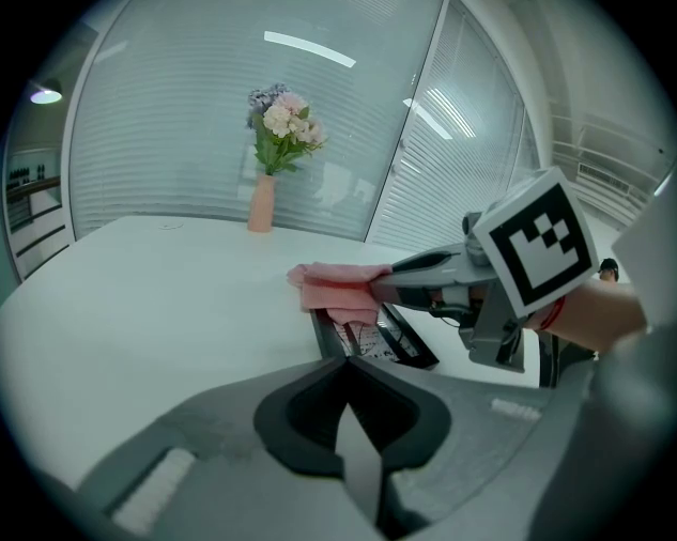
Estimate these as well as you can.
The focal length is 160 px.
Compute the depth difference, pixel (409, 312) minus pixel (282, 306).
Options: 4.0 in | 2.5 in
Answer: 2.5 in
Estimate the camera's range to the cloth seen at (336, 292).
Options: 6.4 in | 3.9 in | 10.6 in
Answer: 6.4 in
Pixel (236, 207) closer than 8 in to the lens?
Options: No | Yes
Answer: No
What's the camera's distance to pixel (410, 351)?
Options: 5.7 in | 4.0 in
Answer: 5.7 in
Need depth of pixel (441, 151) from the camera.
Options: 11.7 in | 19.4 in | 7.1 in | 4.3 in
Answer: 19.4 in
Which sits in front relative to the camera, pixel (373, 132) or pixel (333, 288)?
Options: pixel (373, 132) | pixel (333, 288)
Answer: pixel (333, 288)
